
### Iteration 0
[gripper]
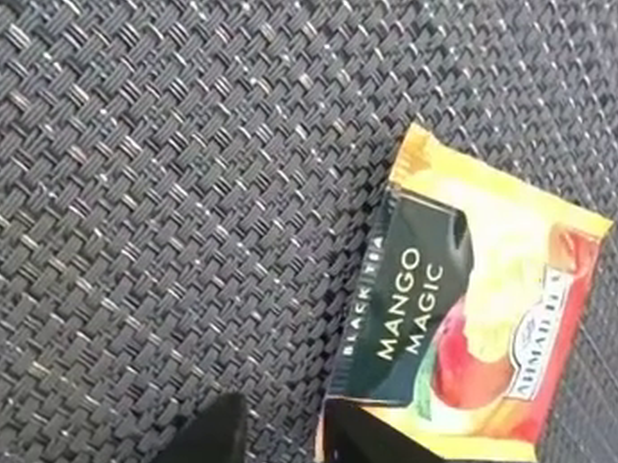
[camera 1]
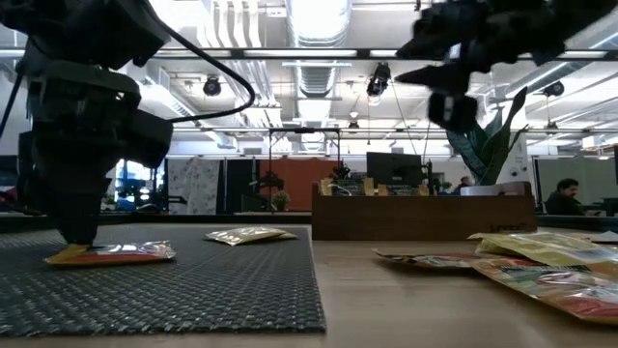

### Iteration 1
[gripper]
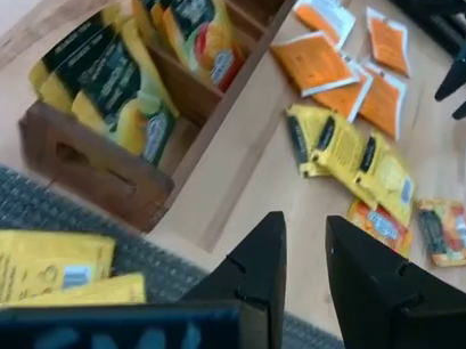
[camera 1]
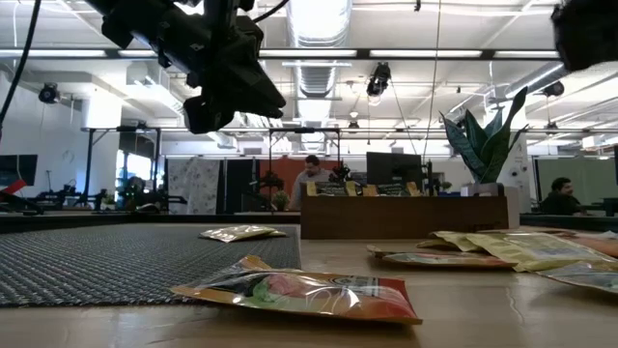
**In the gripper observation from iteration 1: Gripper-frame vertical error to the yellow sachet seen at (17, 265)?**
For the arm to point straight at the yellow sachet seen at (17, 265), its up/down shift in the gripper's own frame is 0.051 m down.


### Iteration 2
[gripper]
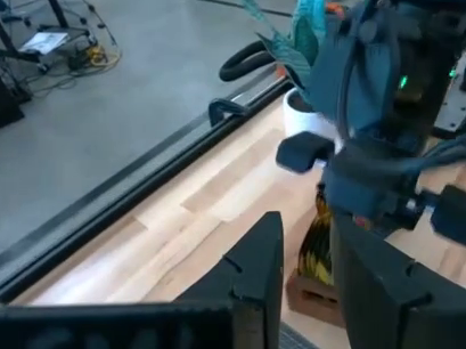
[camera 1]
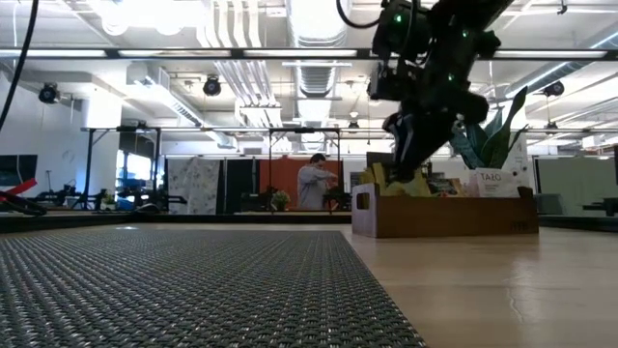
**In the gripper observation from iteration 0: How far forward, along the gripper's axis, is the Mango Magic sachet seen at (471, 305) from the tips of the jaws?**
Along the gripper's pointing direction, the Mango Magic sachet seen at (471, 305) lies ahead of the fingertips by 0.028 m.

